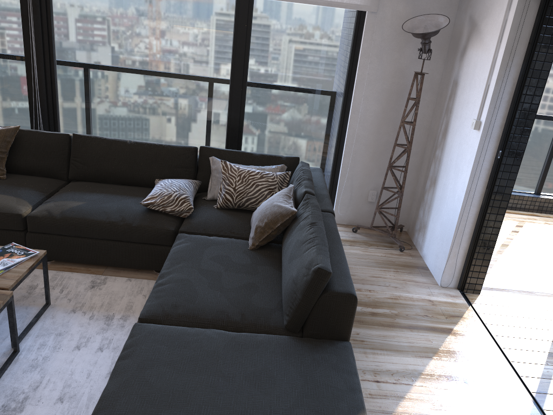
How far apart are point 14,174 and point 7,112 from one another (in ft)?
2.56

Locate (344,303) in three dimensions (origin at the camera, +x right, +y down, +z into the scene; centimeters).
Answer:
(30, 40, 213)

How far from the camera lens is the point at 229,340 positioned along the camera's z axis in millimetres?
2070

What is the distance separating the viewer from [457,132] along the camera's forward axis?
3453mm

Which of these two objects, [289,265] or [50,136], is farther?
[50,136]

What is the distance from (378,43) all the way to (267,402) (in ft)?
9.87

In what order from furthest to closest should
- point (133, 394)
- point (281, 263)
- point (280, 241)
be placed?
point (280, 241) > point (281, 263) > point (133, 394)

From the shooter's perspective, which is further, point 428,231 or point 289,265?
point 428,231

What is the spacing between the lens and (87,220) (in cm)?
307

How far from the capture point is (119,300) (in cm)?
287

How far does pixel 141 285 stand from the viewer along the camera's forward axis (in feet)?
10.0

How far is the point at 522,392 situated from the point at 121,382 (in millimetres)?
2034

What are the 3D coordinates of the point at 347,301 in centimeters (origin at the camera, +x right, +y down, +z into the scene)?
(32, 38, 212)

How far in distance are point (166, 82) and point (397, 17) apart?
1930mm

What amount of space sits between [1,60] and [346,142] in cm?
293

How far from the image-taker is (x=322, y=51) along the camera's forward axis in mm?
3895

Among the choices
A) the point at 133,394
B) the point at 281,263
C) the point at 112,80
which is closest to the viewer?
the point at 133,394

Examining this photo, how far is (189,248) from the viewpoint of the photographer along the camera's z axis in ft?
9.17

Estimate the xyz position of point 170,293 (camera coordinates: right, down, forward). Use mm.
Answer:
(-516, 383, 2341)

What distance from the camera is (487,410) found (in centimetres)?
236

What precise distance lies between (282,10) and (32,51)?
6.68ft

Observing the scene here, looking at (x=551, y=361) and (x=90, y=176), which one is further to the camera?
(x=90, y=176)

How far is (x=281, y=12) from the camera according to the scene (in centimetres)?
378
